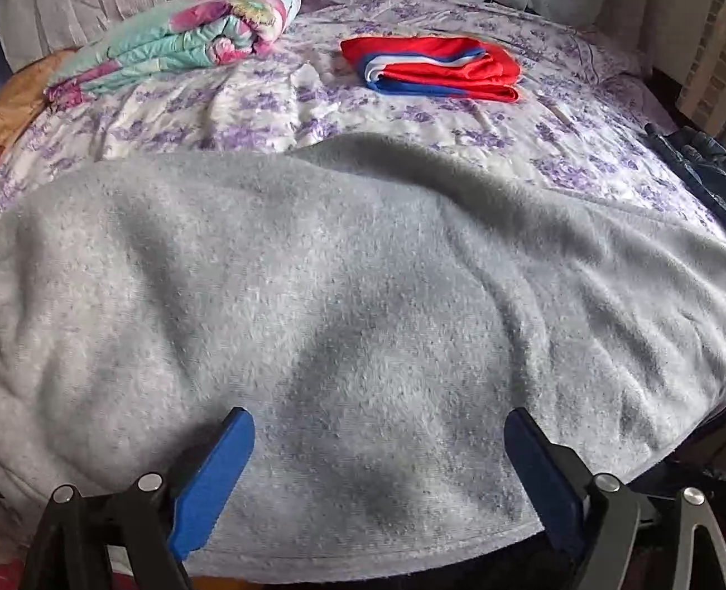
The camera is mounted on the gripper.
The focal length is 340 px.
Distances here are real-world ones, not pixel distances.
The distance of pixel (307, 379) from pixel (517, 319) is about 9.4cm.
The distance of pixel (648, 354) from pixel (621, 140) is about 47.0cm.
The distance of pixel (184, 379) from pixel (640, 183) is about 48.7cm.
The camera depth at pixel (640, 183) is 30.9cm.
